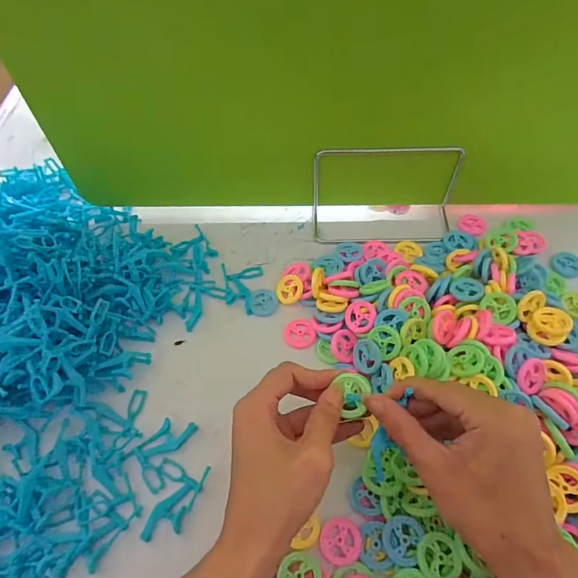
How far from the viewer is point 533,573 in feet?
0.715

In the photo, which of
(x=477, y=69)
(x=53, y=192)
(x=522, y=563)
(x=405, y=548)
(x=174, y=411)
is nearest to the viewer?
(x=522, y=563)

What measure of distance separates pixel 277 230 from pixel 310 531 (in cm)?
30.1

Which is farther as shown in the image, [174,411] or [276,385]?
[174,411]

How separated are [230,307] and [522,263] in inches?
11.41

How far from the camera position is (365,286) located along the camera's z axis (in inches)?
15.84

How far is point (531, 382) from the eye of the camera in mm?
331

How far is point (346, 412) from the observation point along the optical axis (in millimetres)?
283

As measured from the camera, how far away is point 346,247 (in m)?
0.446

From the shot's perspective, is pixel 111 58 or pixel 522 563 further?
pixel 111 58

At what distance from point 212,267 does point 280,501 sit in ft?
0.872

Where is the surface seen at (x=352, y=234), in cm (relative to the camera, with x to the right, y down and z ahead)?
(7.2, -6.3, 47.5)

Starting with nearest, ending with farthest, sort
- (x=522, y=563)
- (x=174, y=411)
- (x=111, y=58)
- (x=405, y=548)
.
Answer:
(x=522, y=563) < (x=405, y=548) < (x=174, y=411) < (x=111, y=58)

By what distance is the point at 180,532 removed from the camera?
305mm

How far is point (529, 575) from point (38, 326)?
1.201 ft

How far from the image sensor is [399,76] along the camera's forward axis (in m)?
0.623

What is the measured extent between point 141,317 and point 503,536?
0.325 metres

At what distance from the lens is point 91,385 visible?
355 millimetres

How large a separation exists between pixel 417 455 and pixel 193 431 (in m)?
0.185

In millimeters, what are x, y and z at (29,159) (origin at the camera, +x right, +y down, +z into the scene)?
(-347, -173, 555)

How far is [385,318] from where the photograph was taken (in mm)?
366

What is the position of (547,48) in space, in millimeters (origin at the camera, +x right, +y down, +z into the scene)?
(312, -290, 500)

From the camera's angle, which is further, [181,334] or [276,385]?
[181,334]
